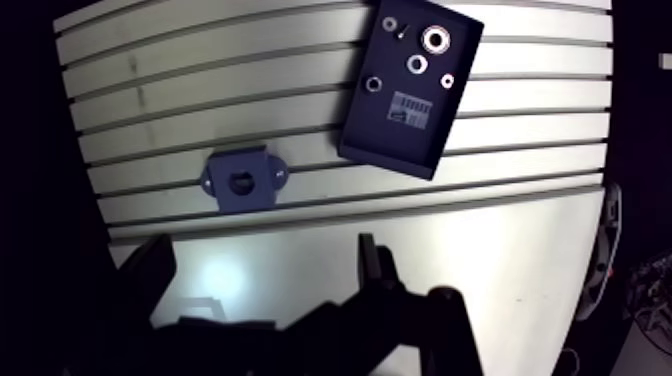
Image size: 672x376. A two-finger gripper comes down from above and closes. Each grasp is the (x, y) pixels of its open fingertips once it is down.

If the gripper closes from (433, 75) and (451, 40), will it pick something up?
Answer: No

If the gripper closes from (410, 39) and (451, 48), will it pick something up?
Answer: Yes

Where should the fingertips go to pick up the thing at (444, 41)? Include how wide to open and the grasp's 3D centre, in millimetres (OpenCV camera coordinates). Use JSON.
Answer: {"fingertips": [[427, 19], [438, 60]], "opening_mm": 53, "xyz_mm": [122, -191, 425]}

